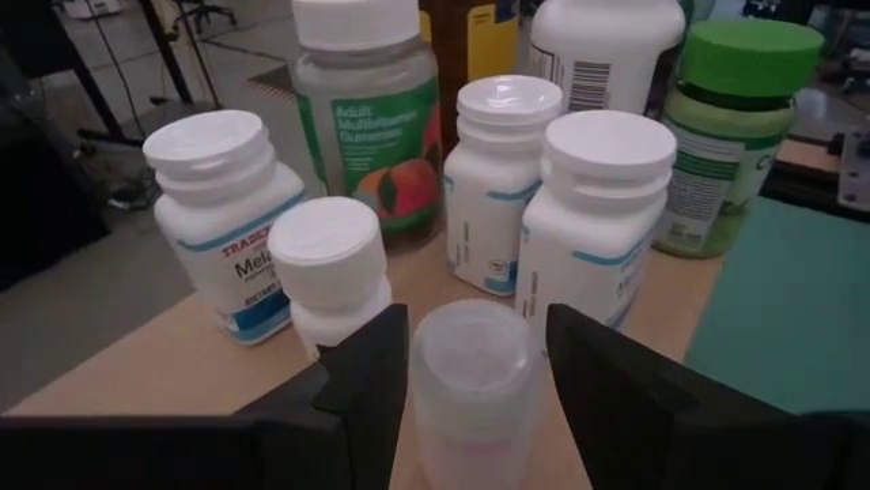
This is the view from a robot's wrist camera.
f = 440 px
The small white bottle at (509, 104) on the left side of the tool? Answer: No.
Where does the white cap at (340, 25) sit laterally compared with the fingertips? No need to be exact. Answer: 2 inches to the left.
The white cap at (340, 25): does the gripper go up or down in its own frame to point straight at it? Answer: Up.
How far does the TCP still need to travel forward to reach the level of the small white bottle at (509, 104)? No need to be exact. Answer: Around 3 inches.
